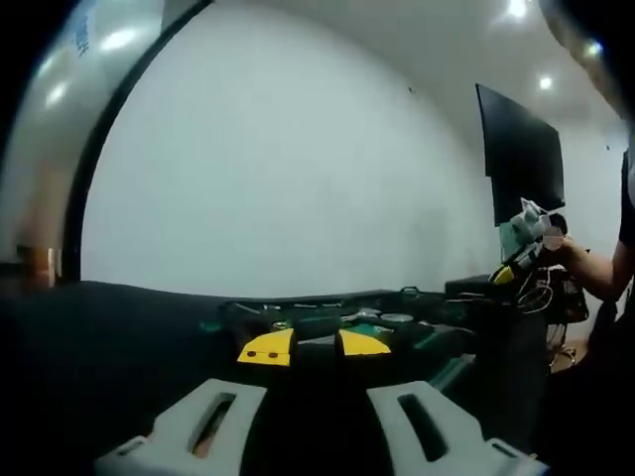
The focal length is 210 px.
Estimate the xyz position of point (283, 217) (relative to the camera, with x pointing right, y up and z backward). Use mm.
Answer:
(-130, 67, -704)

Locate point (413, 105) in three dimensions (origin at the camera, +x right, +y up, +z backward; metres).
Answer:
(0.718, 1.031, -1.293)

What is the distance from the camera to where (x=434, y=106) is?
149.8 cm

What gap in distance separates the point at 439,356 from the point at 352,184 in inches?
31.45

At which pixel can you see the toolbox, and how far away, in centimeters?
(338, 320), 29.8 centimeters

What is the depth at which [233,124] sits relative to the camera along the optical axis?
621 mm

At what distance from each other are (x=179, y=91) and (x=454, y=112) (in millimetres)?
2314

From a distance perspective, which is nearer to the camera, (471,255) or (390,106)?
(390,106)

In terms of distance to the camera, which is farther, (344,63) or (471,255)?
(471,255)

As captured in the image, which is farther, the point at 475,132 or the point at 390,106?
the point at 475,132

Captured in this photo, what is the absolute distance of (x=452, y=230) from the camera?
1.382 meters

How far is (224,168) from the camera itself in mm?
603

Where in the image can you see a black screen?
(521,159)

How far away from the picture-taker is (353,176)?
0.888 m

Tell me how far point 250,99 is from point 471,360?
3.057ft

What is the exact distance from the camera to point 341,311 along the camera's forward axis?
35.7cm

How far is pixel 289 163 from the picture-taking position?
0.728 m

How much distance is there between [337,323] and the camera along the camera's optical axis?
0.282 metres

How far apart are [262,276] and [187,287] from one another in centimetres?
24.8
